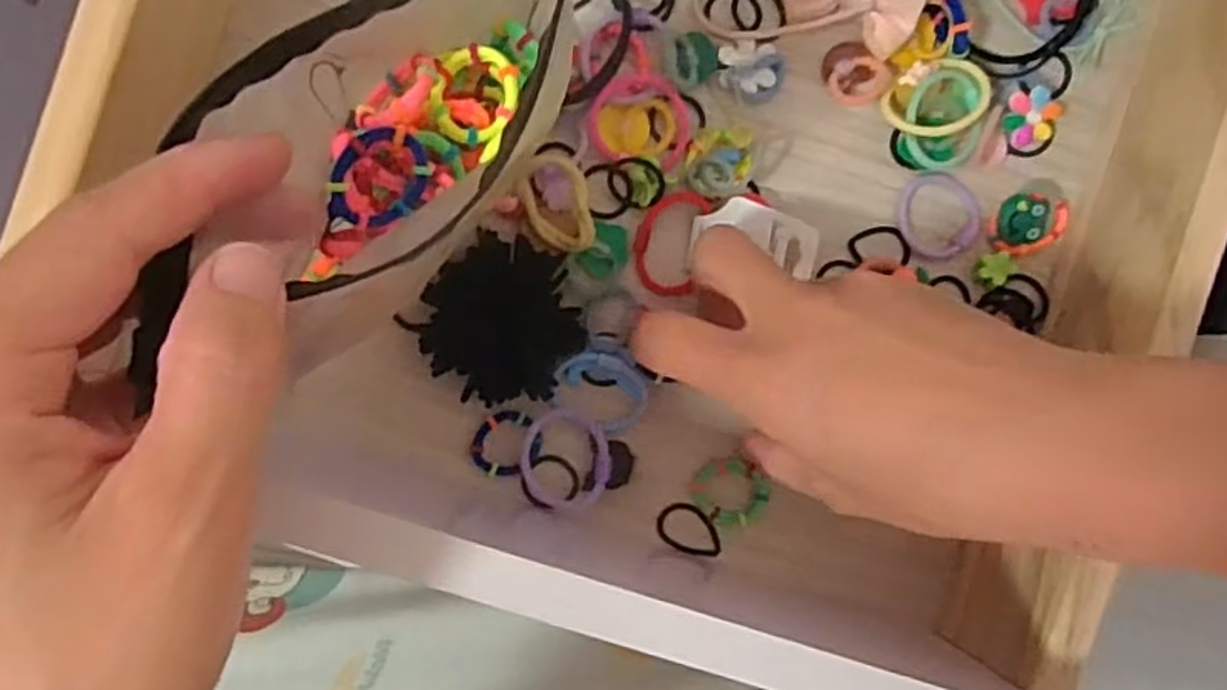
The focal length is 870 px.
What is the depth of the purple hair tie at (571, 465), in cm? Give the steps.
Edges: (553, 405), (553, 512)
Actual size: about 3.9 cm
Size in the image = 512 - 405 = 107 px
Distance from the camera = focal length * actual size / size in the image = 870 * 3.9 / 107 = 31.7 cm
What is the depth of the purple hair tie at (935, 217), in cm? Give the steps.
Edges: (940, 173), (940, 262)
Actual size: about 3.4 cm
Size in the image = 262 - 173 = 89 px
Distance from the camera = focal length * actual size / size in the image = 870 * 3.4 / 89 = 33.2 cm
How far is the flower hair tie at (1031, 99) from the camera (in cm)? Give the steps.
Edges: (1057, 54), (1019, 158)
Actual size: about 4.2 cm
Size in the image = sqrt((1057 - 1019)^2 + (158 - 54)^2) = 111 px
Distance from the camera = focal length * actual size / size in the image = 870 * 4.2 / 111 = 32.9 cm
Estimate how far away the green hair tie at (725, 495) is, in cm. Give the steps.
Edges: (705, 463), (756, 520)
Actual size: about 2.8 cm
Size in the image = sqrt((756 - 705)^2 + (520 - 463)^2) = 76 px
Distance from the camera = focal length * actual size / size in the image = 870 * 2.8 / 76 = 32.1 cm
